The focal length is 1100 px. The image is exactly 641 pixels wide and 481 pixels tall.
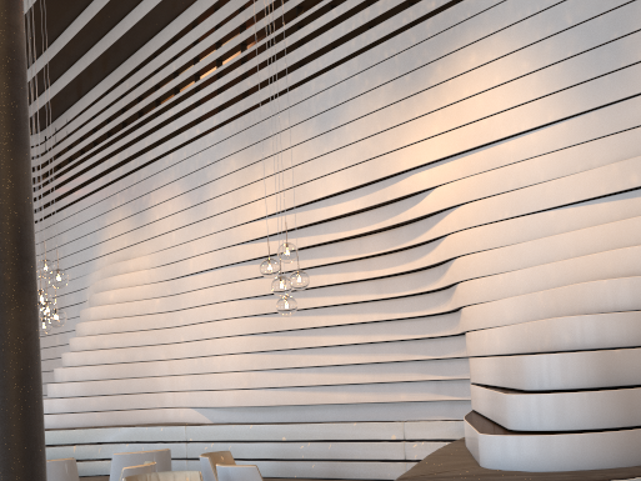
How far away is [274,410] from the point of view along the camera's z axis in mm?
10906

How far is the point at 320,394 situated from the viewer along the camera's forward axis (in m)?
10.3

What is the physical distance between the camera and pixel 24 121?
556 cm

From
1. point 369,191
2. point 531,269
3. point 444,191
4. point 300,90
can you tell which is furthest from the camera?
point 300,90

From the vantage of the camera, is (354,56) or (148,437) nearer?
(354,56)

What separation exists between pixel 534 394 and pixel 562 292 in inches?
43.7

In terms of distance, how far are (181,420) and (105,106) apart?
4.77 m

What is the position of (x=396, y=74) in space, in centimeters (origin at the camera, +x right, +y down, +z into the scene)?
(58, -126, 850)

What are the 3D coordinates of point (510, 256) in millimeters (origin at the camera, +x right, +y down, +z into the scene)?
(1245, 109, 7197)

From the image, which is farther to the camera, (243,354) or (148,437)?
(148,437)

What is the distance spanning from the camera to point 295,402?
34.5ft

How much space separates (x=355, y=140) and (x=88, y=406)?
550 cm

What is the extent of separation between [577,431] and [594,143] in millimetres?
2247

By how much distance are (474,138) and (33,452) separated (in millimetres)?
3808

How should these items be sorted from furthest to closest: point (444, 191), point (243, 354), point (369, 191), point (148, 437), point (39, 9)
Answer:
point (39, 9)
point (148, 437)
point (243, 354)
point (369, 191)
point (444, 191)

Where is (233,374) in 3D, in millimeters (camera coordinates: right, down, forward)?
(-887, 1361, 11148)

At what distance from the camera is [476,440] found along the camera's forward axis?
5.44m

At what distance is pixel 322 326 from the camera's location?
33.7 feet

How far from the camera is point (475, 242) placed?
7.63 metres

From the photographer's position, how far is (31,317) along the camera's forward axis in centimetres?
543

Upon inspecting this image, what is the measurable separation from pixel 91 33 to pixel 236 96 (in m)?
3.25

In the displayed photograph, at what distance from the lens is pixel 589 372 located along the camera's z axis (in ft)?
16.6

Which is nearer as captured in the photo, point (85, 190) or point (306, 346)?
point (306, 346)
